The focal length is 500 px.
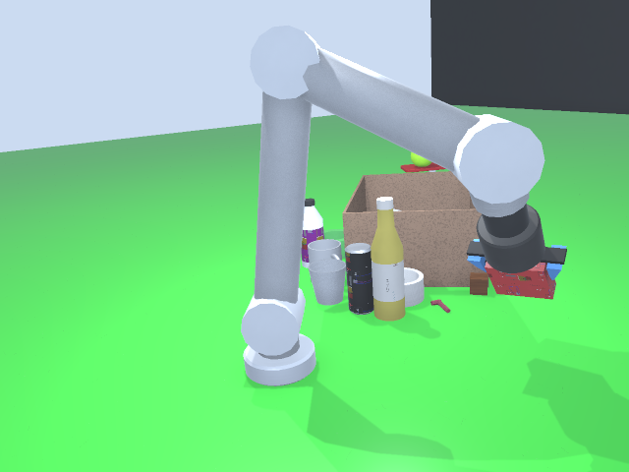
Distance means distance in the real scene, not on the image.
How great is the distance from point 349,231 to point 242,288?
0.287m

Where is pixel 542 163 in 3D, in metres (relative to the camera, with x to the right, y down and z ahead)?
(0.244, -0.078, 0.539)

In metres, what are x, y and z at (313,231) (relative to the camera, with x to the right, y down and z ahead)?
(-0.004, -0.011, 1.214)

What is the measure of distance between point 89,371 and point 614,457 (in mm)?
794

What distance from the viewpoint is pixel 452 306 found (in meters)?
0.987

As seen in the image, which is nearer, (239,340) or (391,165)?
(239,340)

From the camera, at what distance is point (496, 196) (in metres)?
0.554

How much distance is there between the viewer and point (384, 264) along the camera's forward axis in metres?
0.917

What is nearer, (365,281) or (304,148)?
(304,148)

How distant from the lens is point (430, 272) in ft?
3.511

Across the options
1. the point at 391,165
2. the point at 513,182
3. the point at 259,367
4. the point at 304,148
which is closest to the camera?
the point at 513,182

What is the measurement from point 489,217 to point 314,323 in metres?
0.445

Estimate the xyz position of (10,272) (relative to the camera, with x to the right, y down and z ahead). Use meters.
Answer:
(-0.852, 0.103, 1.405)

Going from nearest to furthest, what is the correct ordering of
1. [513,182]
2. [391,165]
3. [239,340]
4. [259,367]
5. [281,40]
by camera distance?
[513,182] → [281,40] → [259,367] → [239,340] → [391,165]

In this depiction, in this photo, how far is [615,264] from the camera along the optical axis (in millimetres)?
1114

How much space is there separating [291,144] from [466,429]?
17.43 inches

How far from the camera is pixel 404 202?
1434mm

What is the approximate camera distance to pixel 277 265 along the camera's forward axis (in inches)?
29.16

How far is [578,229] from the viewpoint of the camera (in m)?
1.349

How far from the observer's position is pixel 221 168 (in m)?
2.800

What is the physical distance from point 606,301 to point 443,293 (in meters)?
0.301

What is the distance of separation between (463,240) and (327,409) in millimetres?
490
